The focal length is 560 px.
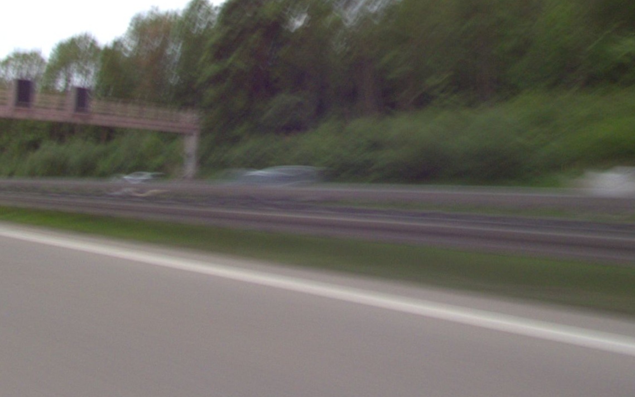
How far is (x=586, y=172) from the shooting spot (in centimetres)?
3102

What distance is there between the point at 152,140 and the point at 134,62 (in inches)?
525

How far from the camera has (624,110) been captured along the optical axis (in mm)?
32603

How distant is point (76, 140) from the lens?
76280mm

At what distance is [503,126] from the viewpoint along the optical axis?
1405 inches

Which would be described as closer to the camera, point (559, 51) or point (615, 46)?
point (615, 46)

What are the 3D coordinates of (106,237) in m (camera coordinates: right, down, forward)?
(-4.38, 0.78, 11.49)

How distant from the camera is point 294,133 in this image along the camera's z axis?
163ft

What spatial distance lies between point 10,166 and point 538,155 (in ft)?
237

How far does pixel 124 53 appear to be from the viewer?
63428 mm

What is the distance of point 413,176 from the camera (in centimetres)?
3597

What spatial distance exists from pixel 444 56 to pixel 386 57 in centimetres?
716

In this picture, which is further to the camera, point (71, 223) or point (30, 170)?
point (30, 170)

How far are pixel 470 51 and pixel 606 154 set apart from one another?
2342 centimetres

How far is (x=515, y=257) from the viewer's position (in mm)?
7865

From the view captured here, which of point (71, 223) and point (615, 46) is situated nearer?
point (71, 223)

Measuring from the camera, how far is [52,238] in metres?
11.7

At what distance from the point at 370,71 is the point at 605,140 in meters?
25.9

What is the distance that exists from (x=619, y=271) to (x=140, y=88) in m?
71.5

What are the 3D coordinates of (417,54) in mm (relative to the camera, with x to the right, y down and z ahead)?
(8263, -11618, 45875)

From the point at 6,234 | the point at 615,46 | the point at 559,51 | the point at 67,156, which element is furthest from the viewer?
the point at 67,156

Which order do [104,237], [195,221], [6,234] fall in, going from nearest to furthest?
1. [195,221]
2. [104,237]
3. [6,234]

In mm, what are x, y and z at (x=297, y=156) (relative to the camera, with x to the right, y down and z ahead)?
(-1633, -3181, 43218)
